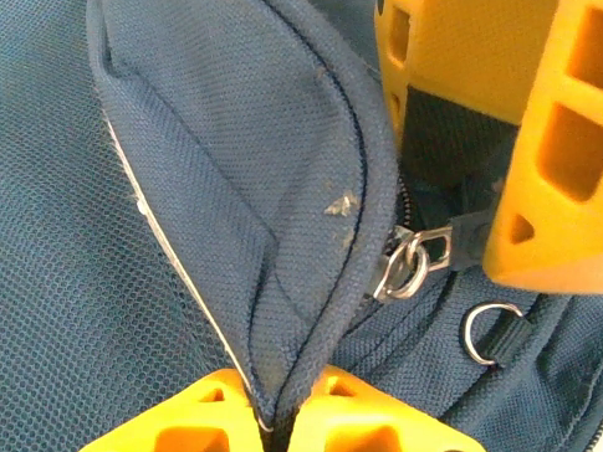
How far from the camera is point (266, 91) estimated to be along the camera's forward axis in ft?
0.293

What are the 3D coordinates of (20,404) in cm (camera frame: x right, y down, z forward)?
(-6.8, 4.3, 11.4)

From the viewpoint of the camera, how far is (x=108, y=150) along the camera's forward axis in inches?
5.77

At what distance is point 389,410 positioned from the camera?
0.074 metres

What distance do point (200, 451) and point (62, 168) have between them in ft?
0.350

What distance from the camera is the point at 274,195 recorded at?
0.092 meters

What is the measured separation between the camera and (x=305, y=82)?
8.6 centimetres

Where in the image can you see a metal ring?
(491, 332)

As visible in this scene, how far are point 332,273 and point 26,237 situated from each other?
0.098 m

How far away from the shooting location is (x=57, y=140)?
14.9 cm

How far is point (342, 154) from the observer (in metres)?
0.084

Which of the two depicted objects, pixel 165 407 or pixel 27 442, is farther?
pixel 27 442

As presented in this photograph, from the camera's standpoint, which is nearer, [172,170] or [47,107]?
[172,170]

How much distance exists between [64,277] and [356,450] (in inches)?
3.65

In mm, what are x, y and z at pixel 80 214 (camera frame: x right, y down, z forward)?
(-64, -3, 137)

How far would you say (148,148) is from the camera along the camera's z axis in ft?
0.347

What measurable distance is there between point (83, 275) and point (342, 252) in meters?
0.080
